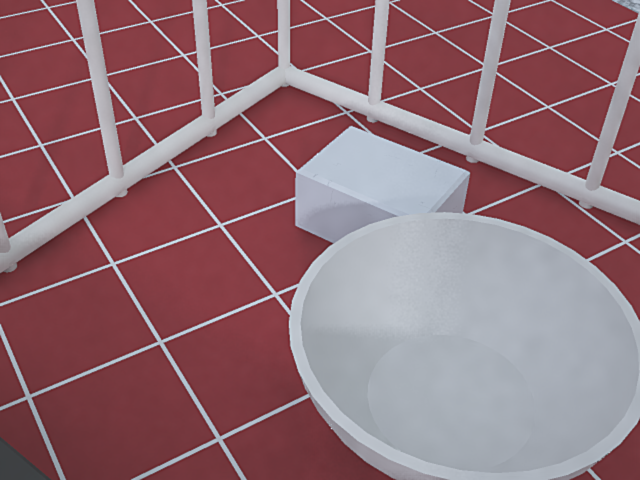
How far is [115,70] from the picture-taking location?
1.184 feet

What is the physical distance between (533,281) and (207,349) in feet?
0.328

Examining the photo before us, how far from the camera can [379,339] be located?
23.3 cm

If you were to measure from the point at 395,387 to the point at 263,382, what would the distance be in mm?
39

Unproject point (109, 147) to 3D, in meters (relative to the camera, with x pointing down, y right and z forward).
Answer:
(-0.033, -0.075, 0.276)

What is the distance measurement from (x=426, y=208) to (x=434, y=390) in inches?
2.33

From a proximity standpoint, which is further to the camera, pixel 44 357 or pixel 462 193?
pixel 462 193

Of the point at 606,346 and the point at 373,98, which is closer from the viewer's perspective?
the point at 606,346

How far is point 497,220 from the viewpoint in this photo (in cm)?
23.3

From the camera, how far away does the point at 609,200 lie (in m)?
0.285

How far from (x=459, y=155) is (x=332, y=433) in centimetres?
14.4

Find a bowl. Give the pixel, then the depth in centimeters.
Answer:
[466, 350], 23.4 centimeters

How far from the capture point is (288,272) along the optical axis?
26.3 cm

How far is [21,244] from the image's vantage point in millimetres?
259

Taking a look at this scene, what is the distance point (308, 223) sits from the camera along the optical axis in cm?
27.5

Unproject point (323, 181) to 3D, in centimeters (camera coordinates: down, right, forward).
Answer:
(-1.9, 0.1, 26.0)

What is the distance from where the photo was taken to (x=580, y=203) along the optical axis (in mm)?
294
